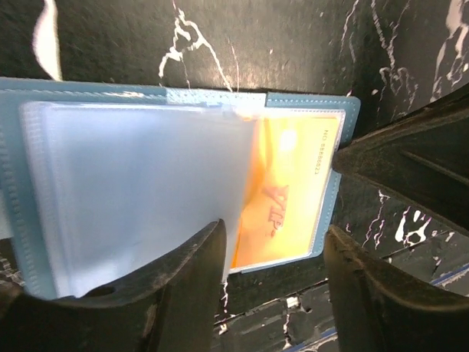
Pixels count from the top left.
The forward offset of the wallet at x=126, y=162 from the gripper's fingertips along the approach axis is 0.6 inches.
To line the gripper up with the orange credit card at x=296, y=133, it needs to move 0.5 inches right.
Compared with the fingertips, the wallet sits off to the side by 2.4 inches left.
